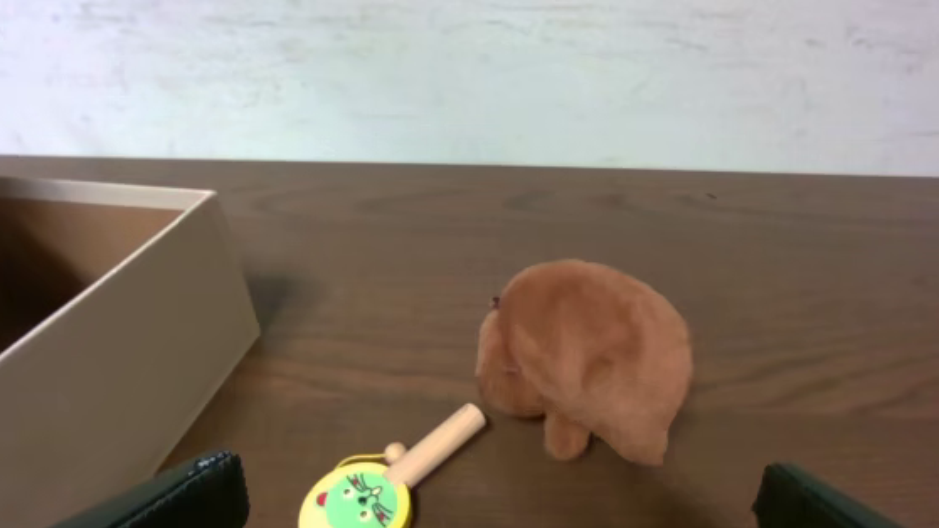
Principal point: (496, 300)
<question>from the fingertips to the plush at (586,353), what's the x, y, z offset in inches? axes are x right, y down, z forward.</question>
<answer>[1.6, -0.4, 5.9]</answer>
